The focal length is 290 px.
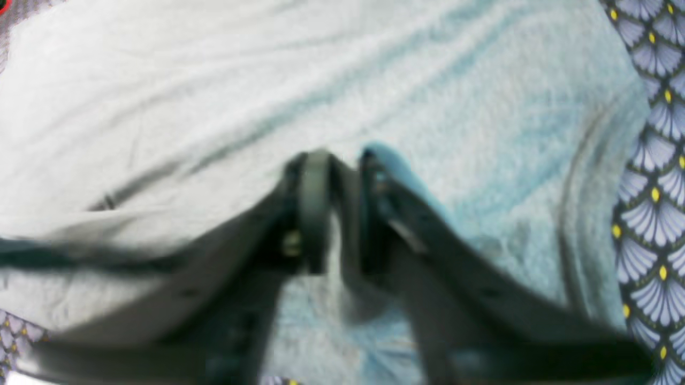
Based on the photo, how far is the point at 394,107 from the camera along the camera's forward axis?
20.5 cm

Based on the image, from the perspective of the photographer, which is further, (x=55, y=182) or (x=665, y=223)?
(x=55, y=182)

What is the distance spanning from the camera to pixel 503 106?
0.616ft

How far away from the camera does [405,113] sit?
203mm

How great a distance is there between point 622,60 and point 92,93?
43.5 cm

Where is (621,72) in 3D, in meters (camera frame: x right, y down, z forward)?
(0.166, -0.072, 0.172)

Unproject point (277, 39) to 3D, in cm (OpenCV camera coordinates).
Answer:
(-5.5, -12.7, 24.3)

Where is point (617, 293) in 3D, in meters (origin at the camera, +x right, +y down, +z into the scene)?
(0.139, 0.051, 0.146)

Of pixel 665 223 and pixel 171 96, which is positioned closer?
pixel 665 223

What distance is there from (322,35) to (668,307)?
0.267 m

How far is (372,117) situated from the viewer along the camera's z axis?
0.206 metres

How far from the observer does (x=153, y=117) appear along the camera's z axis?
257 millimetres

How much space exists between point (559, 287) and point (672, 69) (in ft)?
0.470

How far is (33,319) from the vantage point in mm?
217

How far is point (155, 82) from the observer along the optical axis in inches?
10.56

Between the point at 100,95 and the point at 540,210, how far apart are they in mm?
385

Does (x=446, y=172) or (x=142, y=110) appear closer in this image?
(x=446, y=172)

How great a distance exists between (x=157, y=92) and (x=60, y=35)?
7.69 inches

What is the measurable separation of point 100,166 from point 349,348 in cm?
26.5

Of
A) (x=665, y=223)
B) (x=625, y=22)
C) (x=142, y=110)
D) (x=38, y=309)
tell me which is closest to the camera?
(x=665, y=223)

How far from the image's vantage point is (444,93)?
20.1 cm

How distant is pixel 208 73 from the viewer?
0.833 ft

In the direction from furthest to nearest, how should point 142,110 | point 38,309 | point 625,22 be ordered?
point 142,110
point 38,309
point 625,22
